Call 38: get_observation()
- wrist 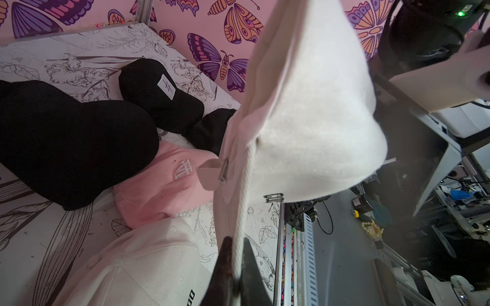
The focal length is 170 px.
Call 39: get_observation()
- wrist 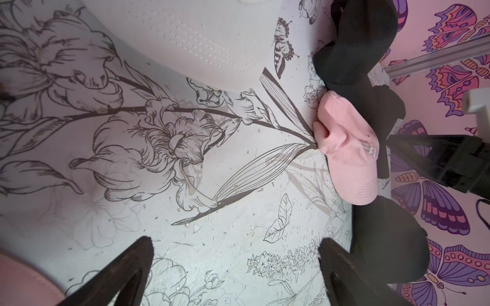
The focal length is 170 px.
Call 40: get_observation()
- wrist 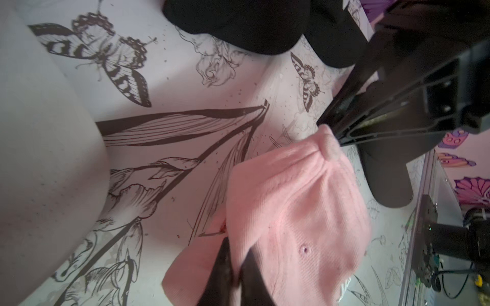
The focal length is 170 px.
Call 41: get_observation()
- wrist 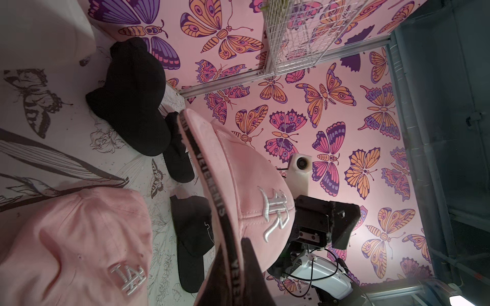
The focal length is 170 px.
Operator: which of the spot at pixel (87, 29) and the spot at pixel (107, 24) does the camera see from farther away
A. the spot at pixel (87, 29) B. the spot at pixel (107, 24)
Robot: B
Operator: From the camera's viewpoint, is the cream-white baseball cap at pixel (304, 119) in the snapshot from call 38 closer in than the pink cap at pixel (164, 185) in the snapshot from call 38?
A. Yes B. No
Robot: A
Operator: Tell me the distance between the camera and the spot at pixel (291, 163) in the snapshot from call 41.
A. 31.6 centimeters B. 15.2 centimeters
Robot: A
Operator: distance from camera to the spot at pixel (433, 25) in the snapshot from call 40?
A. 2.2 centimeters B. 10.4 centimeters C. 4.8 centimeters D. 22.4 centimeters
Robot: B
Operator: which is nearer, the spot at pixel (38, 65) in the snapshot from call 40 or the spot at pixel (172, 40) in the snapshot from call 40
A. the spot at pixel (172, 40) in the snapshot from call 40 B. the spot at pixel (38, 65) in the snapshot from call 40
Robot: B
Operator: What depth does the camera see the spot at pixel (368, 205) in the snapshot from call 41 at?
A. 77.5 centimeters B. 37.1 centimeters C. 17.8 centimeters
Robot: A
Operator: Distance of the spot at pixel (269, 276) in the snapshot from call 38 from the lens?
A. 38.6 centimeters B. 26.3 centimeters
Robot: A
